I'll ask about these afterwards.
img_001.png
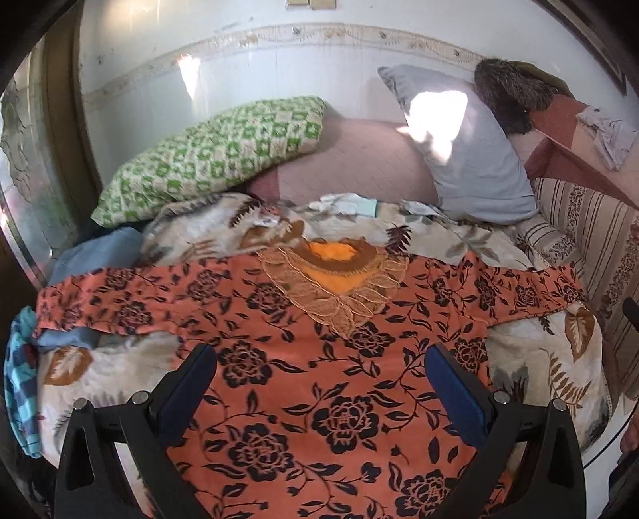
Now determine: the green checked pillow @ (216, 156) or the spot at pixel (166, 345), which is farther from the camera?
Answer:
The green checked pillow @ (216, 156)
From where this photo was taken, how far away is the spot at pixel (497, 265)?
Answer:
Approx. 45.8 centimeters
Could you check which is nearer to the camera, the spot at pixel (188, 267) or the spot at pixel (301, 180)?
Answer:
The spot at pixel (188, 267)
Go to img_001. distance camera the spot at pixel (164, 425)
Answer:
Approx. 5.8 centimeters
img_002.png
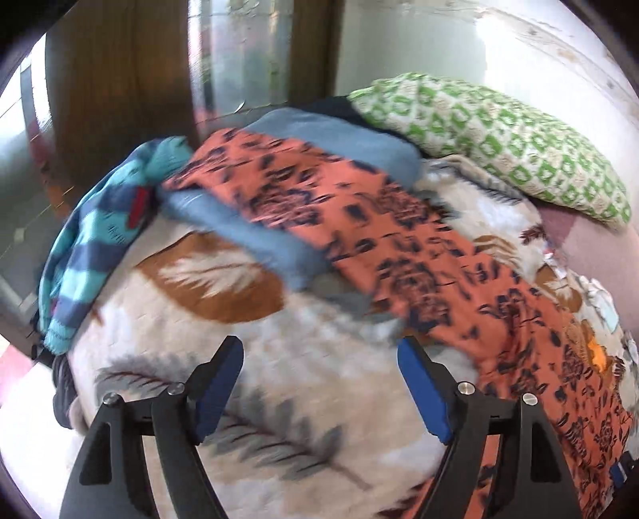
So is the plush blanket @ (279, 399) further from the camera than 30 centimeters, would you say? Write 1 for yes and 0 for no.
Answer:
0
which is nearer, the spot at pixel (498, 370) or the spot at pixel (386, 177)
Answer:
The spot at pixel (498, 370)
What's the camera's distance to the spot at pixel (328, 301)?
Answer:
Approx. 21.2 centimeters
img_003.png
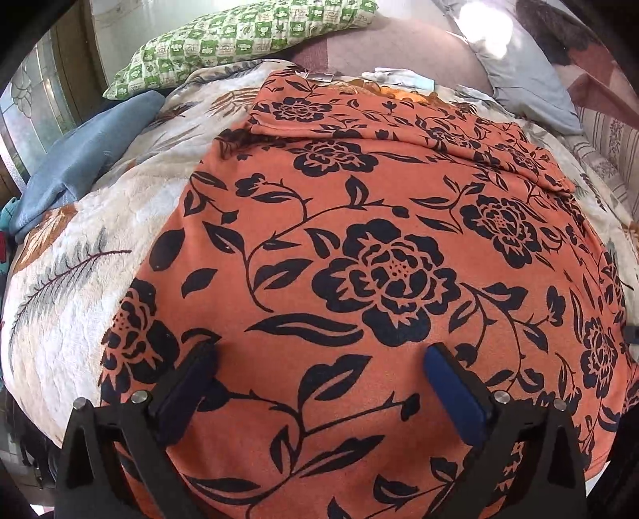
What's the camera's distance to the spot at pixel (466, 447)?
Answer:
Approx. 7.7 centimeters
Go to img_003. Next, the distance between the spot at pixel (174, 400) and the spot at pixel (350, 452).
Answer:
Approx. 7.1 centimeters
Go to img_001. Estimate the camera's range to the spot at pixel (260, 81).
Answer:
Approx. 65.4 centimeters
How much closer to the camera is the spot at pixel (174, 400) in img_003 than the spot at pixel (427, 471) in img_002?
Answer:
5.8 centimeters
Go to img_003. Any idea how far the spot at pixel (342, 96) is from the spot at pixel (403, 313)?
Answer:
Approx. 30.1 centimeters
